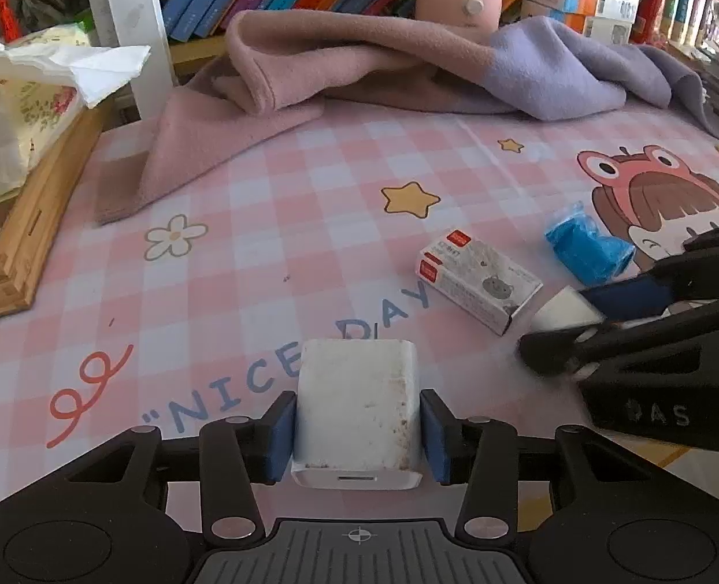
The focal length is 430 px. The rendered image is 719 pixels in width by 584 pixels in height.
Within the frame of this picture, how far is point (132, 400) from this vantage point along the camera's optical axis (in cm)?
17.0

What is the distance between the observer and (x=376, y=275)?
0.216 m

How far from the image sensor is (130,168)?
27.0 cm

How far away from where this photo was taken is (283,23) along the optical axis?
27.8cm

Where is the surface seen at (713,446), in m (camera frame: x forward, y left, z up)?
(0.068, -0.079, -0.034)

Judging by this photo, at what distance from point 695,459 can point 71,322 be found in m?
0.323

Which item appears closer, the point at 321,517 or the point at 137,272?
the point at 321,517

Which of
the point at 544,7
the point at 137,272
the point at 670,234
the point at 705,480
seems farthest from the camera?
the point at 544,7

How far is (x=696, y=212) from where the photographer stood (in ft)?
0.858

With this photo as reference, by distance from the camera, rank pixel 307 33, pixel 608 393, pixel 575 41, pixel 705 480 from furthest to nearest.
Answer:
pixel 575 41, pixel 307 33, pixel 705 480, pixel 608 393

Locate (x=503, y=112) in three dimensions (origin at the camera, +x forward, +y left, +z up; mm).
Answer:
(336, -123, 155)

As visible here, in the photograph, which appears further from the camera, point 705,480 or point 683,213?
point 683,213

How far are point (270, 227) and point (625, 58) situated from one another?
40.2cm

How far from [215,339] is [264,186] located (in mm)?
116

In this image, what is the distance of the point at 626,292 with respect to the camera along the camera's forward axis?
0.529 ft

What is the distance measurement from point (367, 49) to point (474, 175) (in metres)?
0.125

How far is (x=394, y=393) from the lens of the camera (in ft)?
0.453

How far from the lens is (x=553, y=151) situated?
300 millimetres

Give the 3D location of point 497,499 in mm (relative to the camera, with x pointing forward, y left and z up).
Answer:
(67, -24, -36)

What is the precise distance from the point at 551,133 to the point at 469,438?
0.306 meters

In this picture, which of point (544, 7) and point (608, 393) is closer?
point (608, 393)

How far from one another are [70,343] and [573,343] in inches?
9.12

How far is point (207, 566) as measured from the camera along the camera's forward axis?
0.050 meters
